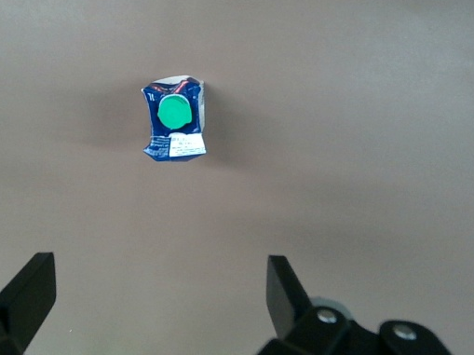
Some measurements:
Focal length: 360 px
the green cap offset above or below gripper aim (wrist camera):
Up 2.2 inches
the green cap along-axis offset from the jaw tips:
7.7 inches
